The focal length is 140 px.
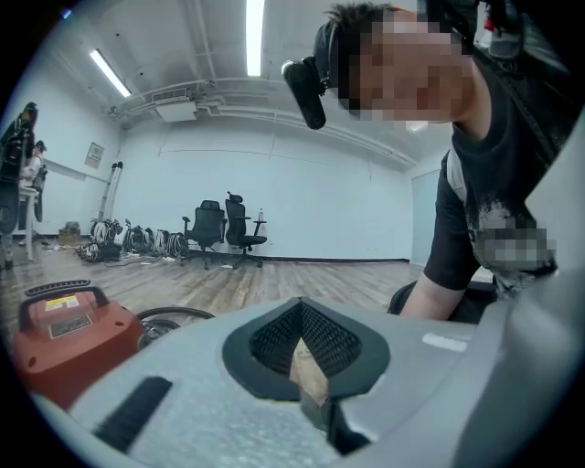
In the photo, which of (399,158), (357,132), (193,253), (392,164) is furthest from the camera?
(392,164)

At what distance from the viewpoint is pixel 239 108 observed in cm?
201.2

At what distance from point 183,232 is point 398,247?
5193mm

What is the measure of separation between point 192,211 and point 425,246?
17.889 ft

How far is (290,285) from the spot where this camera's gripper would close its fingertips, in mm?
1462

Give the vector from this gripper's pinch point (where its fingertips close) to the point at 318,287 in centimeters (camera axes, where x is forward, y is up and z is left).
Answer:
(136.0, -57.2, -24.0)

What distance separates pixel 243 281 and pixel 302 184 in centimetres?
225.8

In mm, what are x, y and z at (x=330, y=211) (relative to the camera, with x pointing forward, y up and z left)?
(2984, 436, -751)

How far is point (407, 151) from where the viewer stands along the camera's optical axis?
10.026 ft

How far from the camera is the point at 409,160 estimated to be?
9.480 feet

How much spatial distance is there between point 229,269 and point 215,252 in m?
0.91

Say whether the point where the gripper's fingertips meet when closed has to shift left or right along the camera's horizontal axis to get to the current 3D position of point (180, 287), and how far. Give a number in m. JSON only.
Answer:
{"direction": "left", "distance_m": 1.054}

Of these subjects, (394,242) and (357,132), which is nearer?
(357,132)

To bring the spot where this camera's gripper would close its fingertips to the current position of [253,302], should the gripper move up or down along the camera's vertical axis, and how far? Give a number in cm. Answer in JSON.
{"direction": "down", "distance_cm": 50.3}

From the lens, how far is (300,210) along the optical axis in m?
2.85

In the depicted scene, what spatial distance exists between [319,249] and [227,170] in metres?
2.57

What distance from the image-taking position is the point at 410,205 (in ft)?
10.84

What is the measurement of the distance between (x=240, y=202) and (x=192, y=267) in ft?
4.62

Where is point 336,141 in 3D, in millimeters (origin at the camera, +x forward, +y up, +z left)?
(3086, 2293, -1028)

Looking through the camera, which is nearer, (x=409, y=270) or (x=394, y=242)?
(x=409, y=270)

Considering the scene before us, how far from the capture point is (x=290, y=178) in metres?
2.83

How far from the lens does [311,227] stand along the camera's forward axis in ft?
9.49

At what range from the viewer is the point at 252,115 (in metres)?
2.22

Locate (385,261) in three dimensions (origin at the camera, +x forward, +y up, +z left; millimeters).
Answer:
(3235, -802, -2332)

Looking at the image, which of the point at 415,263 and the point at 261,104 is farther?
the point at 415,263

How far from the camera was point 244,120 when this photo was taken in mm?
2633

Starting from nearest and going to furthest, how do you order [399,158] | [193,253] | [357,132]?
[193,253] < [357,132] < [399,158]
